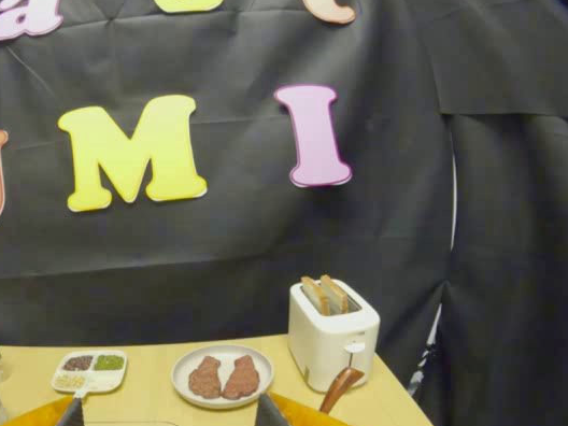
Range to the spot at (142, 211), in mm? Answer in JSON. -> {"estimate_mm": 813}
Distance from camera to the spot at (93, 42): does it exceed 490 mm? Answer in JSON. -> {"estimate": true}
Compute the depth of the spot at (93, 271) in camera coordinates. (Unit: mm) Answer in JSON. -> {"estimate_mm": 767}
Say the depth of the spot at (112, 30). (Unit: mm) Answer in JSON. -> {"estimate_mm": 753}
